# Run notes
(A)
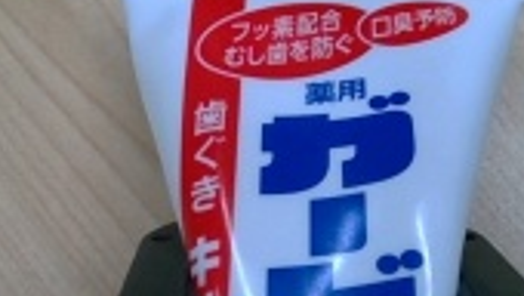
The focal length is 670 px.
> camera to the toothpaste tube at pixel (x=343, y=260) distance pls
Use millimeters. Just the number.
76
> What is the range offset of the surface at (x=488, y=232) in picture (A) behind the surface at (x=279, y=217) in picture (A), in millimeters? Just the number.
38
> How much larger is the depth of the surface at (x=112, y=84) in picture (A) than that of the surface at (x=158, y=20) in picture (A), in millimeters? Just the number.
33
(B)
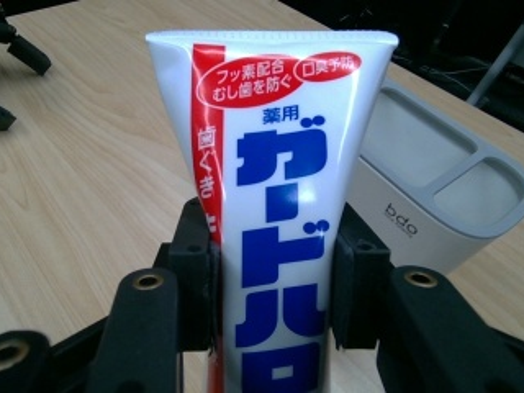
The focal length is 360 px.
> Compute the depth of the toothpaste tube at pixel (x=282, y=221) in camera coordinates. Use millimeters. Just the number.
79
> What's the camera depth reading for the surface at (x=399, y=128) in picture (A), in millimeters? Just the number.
79
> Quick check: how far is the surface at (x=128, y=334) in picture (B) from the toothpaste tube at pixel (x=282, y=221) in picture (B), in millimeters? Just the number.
39
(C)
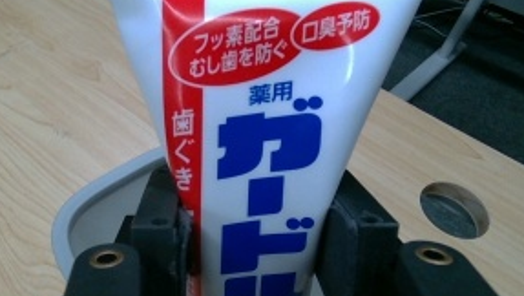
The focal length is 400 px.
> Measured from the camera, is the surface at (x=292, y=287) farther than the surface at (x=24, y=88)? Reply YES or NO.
NO.
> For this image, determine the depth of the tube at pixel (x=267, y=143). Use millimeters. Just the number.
73
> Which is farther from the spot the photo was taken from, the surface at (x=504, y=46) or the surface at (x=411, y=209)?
surface at (x=504, y=46)
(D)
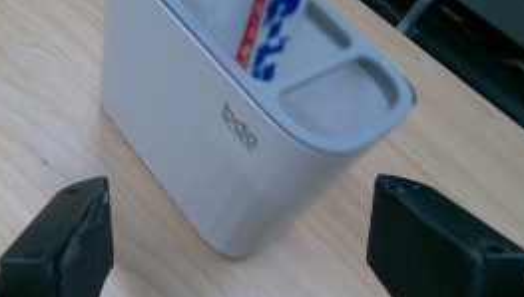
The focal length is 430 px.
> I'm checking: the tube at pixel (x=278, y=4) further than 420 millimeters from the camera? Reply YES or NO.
NO.
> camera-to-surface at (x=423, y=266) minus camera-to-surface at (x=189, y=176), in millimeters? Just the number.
-135
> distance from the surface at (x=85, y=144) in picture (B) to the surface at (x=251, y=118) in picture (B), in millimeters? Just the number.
301
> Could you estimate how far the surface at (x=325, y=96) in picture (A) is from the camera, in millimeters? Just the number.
80
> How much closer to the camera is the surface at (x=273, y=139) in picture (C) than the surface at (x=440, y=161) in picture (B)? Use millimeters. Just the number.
162
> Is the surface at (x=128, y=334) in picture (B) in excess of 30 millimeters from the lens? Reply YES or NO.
YES.
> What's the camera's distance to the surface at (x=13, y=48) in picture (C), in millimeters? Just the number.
361
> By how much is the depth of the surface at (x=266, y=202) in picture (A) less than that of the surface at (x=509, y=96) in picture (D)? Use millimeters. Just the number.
1795
